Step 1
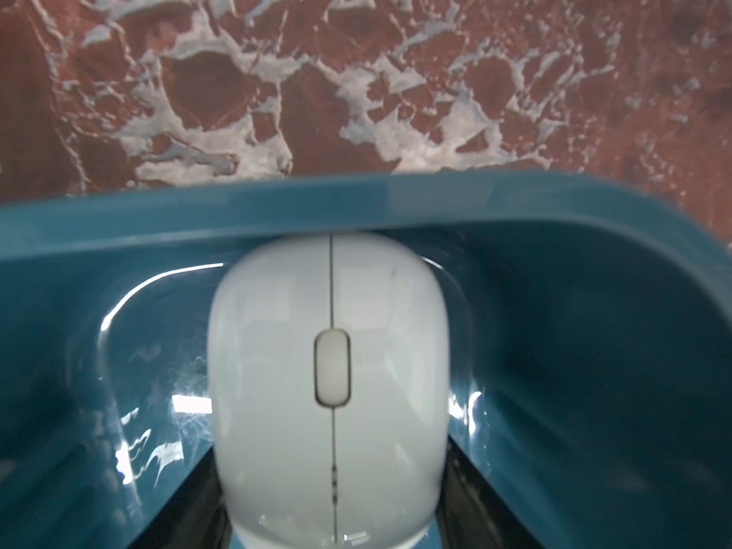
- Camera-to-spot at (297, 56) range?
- about 3.5 inches
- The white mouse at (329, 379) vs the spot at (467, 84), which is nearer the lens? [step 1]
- the white mouse at (329, 379)
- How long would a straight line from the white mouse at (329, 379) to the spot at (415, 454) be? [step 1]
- about 1.0 inches
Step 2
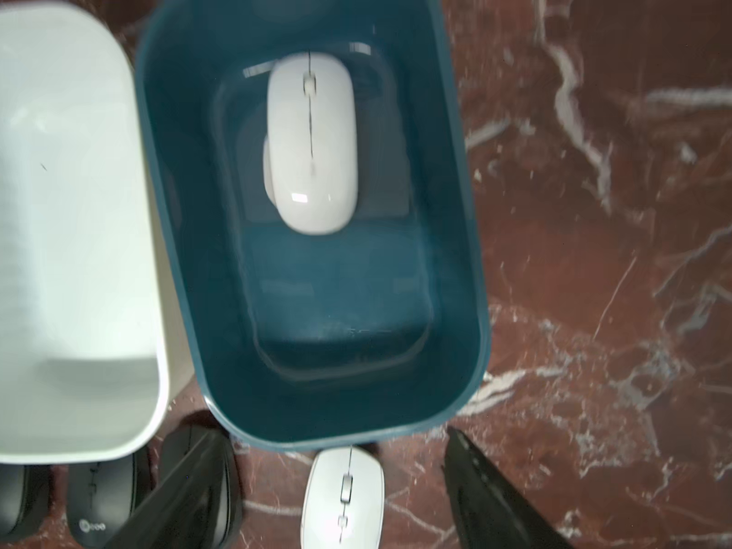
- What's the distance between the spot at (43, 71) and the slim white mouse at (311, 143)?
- about 7.1 inches
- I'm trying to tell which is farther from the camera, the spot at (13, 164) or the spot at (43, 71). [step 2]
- the spot at (13, 164)
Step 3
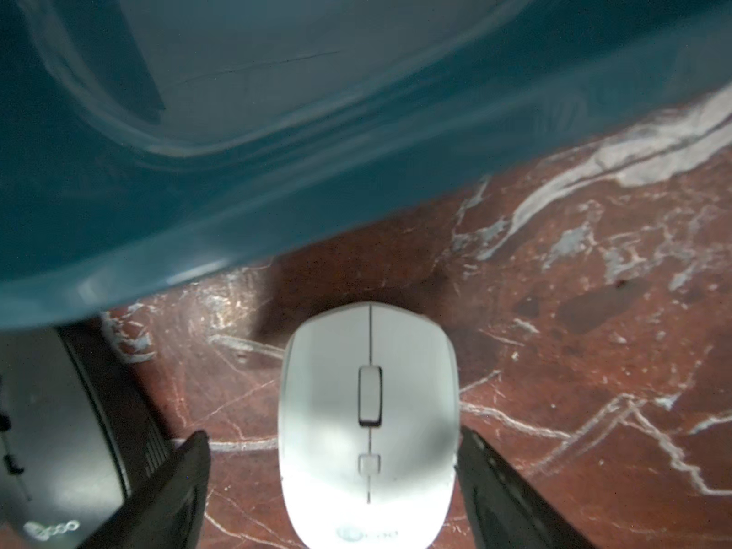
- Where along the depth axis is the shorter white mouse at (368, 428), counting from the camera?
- about 3.7 inches
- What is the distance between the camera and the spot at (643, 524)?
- about 6.0 inches
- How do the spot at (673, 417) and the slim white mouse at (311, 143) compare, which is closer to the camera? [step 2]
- the slim white mouse at (311, 143)
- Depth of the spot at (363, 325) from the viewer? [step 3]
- about 3.7 inches
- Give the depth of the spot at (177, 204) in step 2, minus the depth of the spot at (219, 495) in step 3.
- 1.3 inches
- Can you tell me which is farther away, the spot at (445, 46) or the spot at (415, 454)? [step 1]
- the spot at (445, 46)
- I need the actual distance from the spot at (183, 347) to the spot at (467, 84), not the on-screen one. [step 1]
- about 4.7 inches
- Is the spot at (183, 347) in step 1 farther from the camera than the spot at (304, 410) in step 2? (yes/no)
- no
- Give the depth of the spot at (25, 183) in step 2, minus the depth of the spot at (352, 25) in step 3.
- 5.3 inches
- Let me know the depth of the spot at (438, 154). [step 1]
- about 4.1 inches
